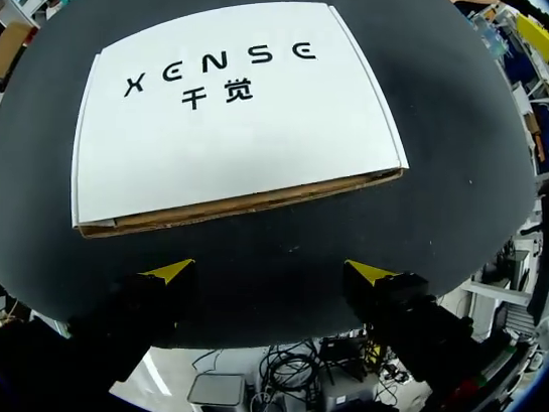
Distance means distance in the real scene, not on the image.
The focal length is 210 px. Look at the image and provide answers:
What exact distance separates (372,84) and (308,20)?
64 mm

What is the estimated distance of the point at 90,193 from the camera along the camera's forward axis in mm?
88

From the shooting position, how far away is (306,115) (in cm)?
9.7

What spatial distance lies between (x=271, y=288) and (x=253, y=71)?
5.15 inches

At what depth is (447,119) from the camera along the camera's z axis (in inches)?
5.79

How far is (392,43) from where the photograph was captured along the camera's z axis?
0.487 ft

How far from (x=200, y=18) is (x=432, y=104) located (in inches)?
8.48

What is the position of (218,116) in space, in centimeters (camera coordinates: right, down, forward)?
(-2.8, -4.4, 9.5)

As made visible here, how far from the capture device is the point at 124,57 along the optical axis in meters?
0.093

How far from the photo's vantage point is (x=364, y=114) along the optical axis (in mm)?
99

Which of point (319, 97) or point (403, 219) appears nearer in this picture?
point (319, 97)

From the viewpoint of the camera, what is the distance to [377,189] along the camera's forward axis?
138mm

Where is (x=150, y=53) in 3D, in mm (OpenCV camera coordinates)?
(-82, -98, 95)

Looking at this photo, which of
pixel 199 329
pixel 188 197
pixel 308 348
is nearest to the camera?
pixel 188 197

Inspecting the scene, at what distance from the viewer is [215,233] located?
0.130m

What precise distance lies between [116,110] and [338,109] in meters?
0.129

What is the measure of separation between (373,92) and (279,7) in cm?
9.3

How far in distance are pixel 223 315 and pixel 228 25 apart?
19.4 centimetres

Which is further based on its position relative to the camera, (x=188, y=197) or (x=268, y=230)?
(x=268, y=230)

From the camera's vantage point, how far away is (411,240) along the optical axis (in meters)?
0.138

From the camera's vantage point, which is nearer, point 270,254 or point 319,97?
point 319,97

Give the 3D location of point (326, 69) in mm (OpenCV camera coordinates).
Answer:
(30, -77, 100)

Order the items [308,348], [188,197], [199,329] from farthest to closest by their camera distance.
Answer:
[308,348], [199,329], [188,197]
